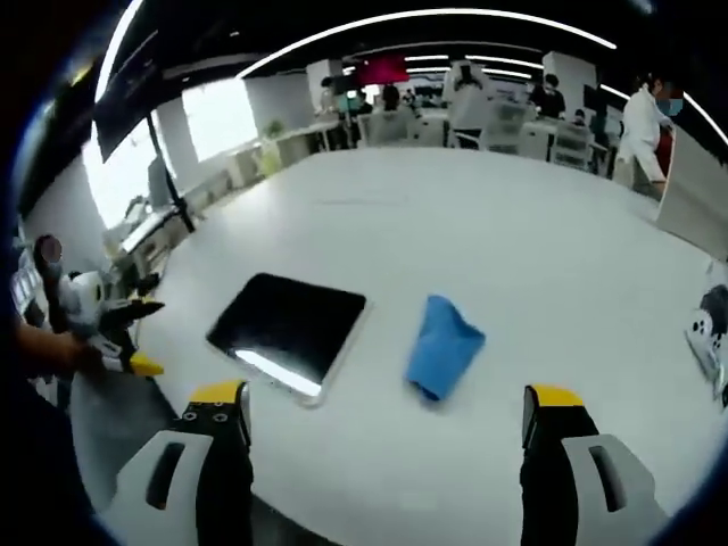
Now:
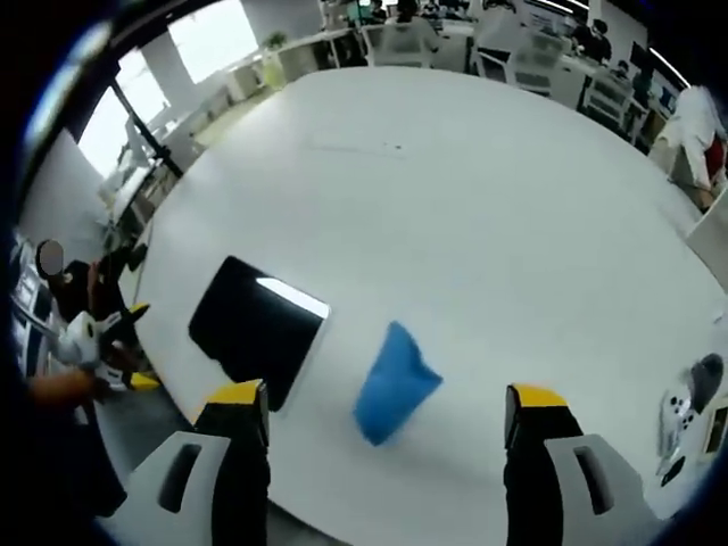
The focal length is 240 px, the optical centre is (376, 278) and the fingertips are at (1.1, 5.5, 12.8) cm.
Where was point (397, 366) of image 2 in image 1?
[443, 327]
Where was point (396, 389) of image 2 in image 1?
[446, 346]
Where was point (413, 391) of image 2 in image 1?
[462, 348]
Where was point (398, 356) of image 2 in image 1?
[442, 319]
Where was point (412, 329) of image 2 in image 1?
[450, 298]
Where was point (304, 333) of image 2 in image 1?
[345, 319]
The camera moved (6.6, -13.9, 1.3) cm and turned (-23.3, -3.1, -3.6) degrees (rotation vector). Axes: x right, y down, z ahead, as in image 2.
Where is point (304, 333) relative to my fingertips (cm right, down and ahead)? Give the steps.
Same point in image 1: (345, 319)
Lens distortion: small
With the camera's turn undone = (345, 319) rotated by (23.3, 3.1, 3.6) degrees = (359, 218)
Parallax in y = 218 - 333 = -115 px
Pixels from centre = 218 - 278 = -60 px
Depth = (focal length · move down - pixels from centre · move ahead) / parallax = (240 · (-13.9) - (-60) · 1.3) / (-115) = (-3336 - (-78)) / (-115) = -3258 / (-115) = 28.3 cm
Right of the camera ≈ -9.0 cm
Down from the camera ≈ 6.8 cm
Offset = (right, down, depth) - fingertips = (-9.0, 6.8, 28.3) - (1.1, 5.5, 12.8) = (-10.1, 1.3, 15.5) cm
Between the fingers? no
